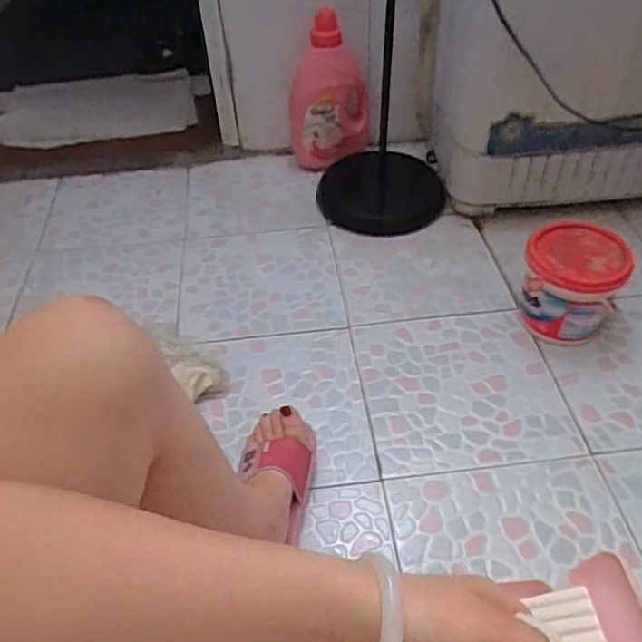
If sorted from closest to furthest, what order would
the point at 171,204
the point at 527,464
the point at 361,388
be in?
the point at 527,464
the point at 361,388
the point at 171,204

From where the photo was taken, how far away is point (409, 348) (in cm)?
98.3

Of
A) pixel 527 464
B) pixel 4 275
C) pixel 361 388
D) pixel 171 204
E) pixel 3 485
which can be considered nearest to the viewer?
pixel 3 485

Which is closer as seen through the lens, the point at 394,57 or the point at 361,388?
the point at 361,388

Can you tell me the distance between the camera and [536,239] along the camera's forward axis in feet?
3.10

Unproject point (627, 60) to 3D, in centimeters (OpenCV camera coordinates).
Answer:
(50.3, -42.8, 100.5)

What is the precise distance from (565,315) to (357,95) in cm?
58.8

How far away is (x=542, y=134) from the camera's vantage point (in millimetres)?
1060

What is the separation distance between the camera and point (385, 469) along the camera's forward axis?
0.84 m

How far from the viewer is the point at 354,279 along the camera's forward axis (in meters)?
1.09

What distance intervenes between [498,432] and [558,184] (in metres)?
0.53

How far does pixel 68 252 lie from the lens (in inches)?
43.42

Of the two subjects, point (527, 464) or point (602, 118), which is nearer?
point (527, 464)

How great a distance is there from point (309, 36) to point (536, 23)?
39.5 cm

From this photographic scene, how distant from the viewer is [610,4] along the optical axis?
1.00 metres

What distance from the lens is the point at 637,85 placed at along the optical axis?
1.02 metres

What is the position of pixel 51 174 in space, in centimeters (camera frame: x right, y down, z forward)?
(-54.5, -29.6, 124.4)

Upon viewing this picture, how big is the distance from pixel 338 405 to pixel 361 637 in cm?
58.7

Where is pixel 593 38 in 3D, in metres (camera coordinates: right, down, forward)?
(0.457, -0.474, 1.026)

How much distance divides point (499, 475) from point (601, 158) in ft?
2.04

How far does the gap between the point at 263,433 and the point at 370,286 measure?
1.270ft

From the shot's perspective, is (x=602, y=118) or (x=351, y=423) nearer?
(x=351, y=423)

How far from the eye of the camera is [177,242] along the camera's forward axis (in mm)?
1127
